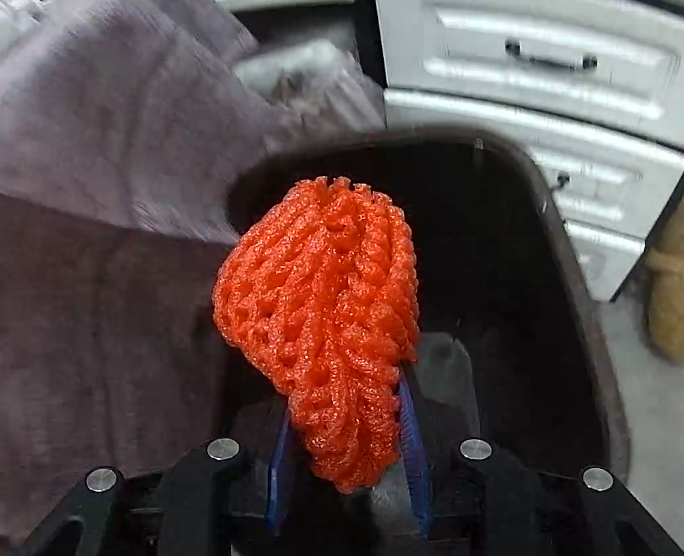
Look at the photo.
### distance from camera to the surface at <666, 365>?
62.5 cm

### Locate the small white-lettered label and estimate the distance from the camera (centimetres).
This image doesn't seem to have a small white-lettered label in it.

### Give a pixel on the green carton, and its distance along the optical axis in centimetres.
I don't see any green carton in this image.

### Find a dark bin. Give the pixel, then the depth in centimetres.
<582, 276>, 19.7 cm

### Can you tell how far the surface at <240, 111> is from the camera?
20.4 cm

